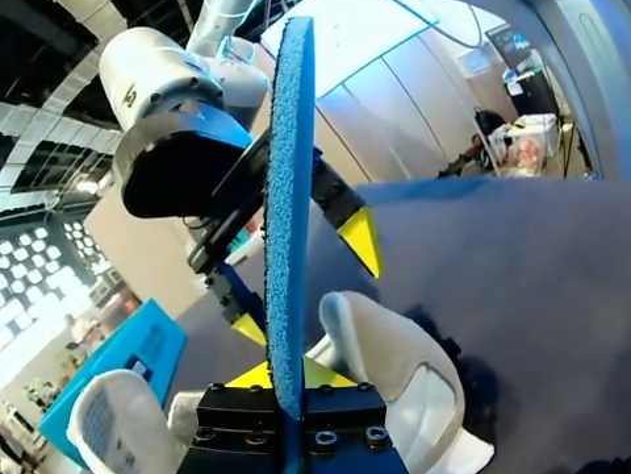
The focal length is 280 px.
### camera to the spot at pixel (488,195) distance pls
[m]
I'd estimate 0.316 m.

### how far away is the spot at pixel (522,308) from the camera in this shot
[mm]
About 162 mm from the camera.

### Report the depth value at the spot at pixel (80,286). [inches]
Approximately 187.9 in.

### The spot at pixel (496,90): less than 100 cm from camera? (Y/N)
N.

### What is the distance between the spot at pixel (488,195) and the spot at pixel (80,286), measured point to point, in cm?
My estimate is 737.3 cm.

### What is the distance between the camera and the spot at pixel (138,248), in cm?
215.7 cm, roughly.

